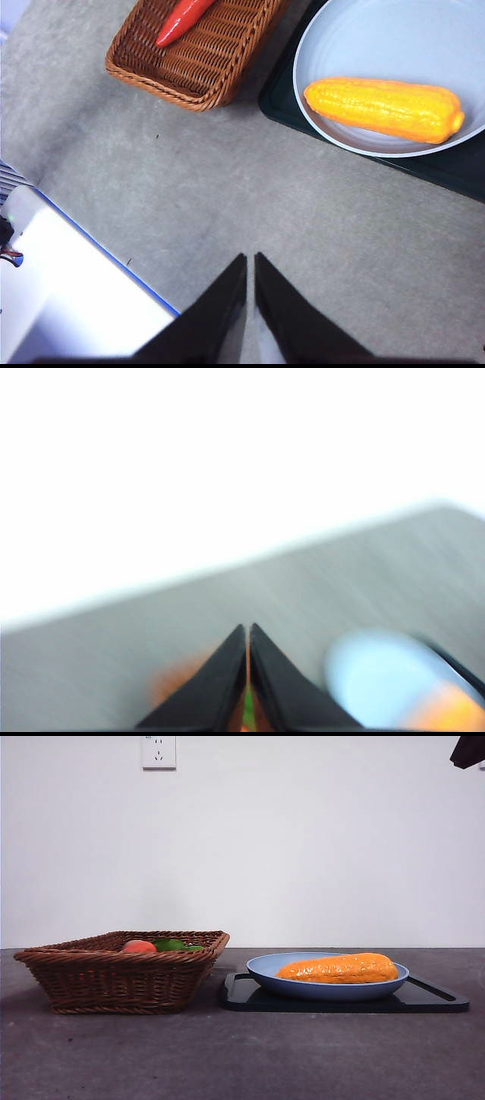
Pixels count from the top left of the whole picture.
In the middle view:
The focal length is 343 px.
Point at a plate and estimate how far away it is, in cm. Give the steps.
Location: (379, 675)
Edge pixels: (325, 677), (470, 683)
Apparent size = sqrt((470 - 325)^2 + (683 - 677)^2) = 145 px
Actual size: about 22.7 cm
Depth = focal length * actual size / apparent size = 343 * 22.7 / 145 = 53.7 cm
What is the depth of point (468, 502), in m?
1.064
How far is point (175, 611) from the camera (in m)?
0.697
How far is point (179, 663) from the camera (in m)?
0.588
